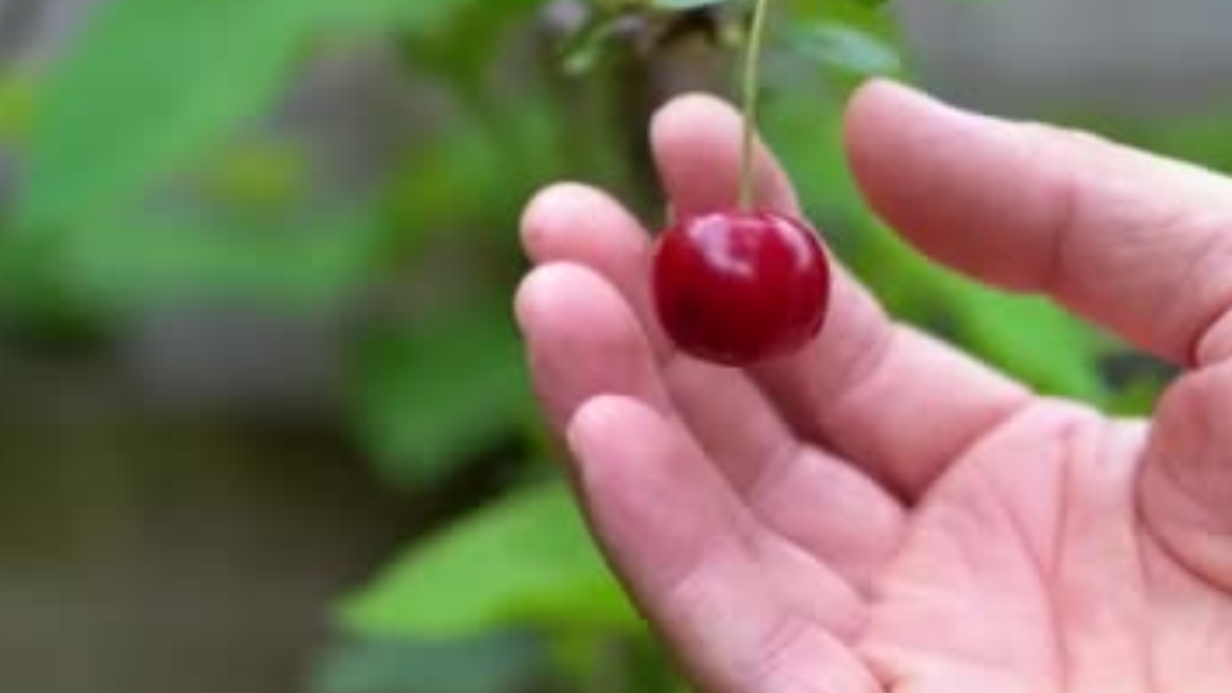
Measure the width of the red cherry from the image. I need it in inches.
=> My estimate is 0.8 in.
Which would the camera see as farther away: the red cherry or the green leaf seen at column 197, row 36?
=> The green leaf is further.
